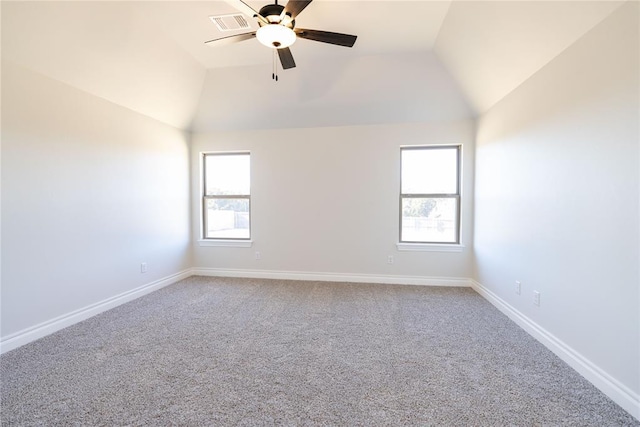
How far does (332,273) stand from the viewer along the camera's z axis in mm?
4000

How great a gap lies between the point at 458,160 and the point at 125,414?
4.37 meters

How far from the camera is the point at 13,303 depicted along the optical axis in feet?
6.92

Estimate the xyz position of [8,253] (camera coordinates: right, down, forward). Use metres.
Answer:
(-2.55, 0.33, 2.08)

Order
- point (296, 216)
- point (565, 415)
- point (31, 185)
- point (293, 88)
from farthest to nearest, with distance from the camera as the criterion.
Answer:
1. point (296, 216)
2. point (293, 88)
3. point (31, 185)
4. point (565, 415)

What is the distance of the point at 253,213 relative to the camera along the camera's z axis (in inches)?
163

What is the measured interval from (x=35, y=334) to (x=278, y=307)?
2.16 metres

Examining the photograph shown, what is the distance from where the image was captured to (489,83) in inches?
110

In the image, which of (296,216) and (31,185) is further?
(296,216)

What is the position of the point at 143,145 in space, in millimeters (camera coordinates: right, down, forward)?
(-2338, -901, 3354)

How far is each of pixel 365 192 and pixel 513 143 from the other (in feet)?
6.07

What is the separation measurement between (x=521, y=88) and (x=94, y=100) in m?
4.42

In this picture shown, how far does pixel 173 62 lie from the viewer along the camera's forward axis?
3.02 metres

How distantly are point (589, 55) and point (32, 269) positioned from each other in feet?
15.5

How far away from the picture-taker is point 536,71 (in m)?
2.28

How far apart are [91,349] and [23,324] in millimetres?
665

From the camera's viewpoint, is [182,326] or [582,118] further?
[182,326]

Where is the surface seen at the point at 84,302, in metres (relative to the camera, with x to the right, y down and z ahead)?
(-2.48, 0.94, 2.67)

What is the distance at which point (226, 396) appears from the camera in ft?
5.24

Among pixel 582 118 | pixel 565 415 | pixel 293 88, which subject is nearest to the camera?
pixel 565 415

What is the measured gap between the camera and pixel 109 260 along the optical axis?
2.93 m

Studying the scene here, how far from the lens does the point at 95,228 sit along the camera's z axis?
276cm

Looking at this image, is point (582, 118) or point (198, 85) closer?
point (582, 118)
